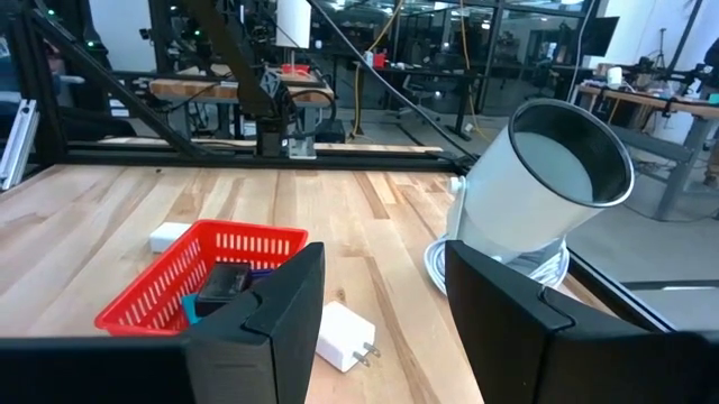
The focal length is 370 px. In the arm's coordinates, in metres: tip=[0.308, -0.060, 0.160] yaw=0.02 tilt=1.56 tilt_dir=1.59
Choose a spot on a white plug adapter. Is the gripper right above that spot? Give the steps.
White plug adapter: pixel (345, 341)
Spot straight below the gripper: below the image
Gap right in the image: about -0.013 m
Gap up in the image: about 0.124 m
Image right, in the arm's axes = (cos(yaw), sin(yaw)) = (cos(0.02), sin(0.02)) = (1.000, 0.020)
Image up, in the arm's axes = (-sin(yaw), cos(yaw)) = (-0.020, 1.000)
Move = gap right * image right + gap up * image up = -0.013 * (1.000, 0.020) + 0.124 * (-0.020, 1.000) = (-0.015, 0.124) m
Target = tip + move = (0.308, -0.060) + (-0.015, 0.124) = (0.293, 0.064) m
Length of the move = sqrt((-0.015)^2 + 0.124^2) = 0.125 m
Lined up (within 0.02 m)? 0.125 >= 0.02, so no
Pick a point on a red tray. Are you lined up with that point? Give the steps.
Red tray: pixel (143, 313)
Spot straight below the gripper: below the image
Gap right in the image: about -0.168 m
Gap up in the image: about 0.131 m
Image right, in the arm's axes = (cos(yaw), sin(yaw)) = (cos(0.02), sin(0.02)) = (1.000, 0.020)
Image up, in the arm's axes = (-sin(yaw), cos(yaw)) = (-0.020, 1.000)
Move = gap right * image right + gap up * image up = -0.168 * (1.000, 0.020) + 0.131 * (-0.020, 1.000) = (-0.171, 0.128) m
Target = tip + move = (0.308, -0.060) + (-0.171, 0.128) = (0.137, 0.068) m
Length of the move = sqrt((-0.171)^2 + 0.128^2) = 0.214 m
Lined up (within 0.02 m)? 0.214 >= 0.02, so no
